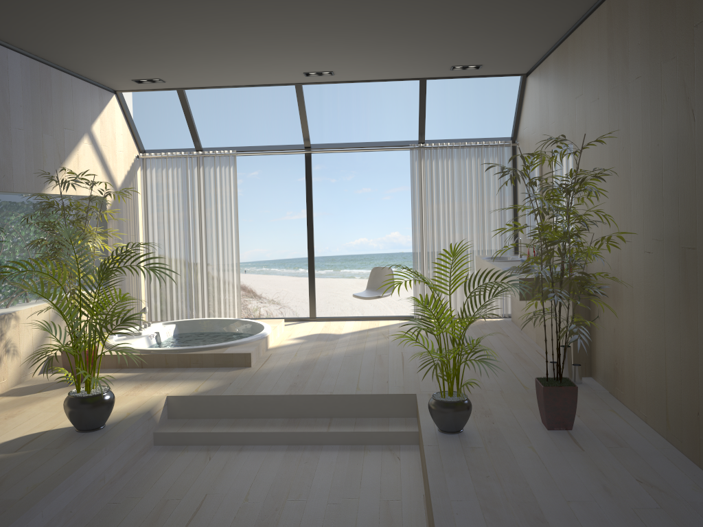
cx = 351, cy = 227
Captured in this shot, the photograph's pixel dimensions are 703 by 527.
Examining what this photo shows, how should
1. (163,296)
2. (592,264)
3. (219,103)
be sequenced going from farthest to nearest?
(219,103) → (163,296) → (592,264)

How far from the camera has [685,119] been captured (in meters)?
3.08

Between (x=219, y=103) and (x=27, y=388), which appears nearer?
(x=27, y=388)

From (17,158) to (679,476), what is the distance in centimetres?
512

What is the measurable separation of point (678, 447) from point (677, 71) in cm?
199

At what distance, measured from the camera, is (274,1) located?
4093mm

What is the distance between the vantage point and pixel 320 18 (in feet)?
14.7

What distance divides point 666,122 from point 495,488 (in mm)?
2121

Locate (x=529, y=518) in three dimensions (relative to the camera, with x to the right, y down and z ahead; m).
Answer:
(0.76, 1.24, 2.58)

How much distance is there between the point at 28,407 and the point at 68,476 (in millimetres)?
1427

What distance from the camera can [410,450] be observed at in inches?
158

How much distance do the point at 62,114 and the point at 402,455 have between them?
435 centimetres

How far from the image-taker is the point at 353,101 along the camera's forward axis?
1757 centimetres

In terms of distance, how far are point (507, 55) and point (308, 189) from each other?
2.84m

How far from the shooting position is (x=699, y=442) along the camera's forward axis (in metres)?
3.02

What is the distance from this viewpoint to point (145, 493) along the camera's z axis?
349 centimetres

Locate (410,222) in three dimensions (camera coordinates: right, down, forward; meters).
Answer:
(1.71, -0.13, 17.51)

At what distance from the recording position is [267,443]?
4.16 metres

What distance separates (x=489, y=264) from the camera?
6.10m

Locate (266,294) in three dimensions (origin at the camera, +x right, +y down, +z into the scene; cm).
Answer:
(-245, 194, 1742)

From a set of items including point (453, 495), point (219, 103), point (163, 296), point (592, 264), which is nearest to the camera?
point (453, 495)

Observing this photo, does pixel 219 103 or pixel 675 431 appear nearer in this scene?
pixel 675 431
